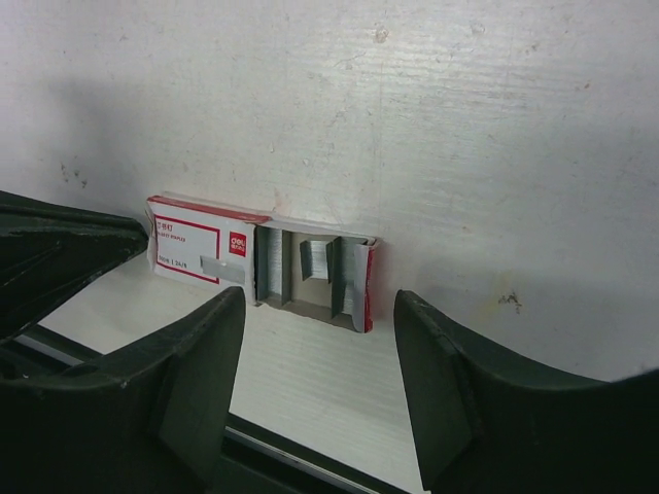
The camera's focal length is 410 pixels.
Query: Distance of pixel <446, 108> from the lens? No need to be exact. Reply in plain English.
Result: Looks like 14 centimetres.
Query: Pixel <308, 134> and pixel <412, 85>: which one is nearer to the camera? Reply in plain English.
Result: Pixel <412, 85> is closer.
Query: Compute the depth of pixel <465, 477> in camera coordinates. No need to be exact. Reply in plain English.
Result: Somewhere near 8 centimetres.
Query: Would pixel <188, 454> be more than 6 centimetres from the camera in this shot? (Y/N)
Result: Y
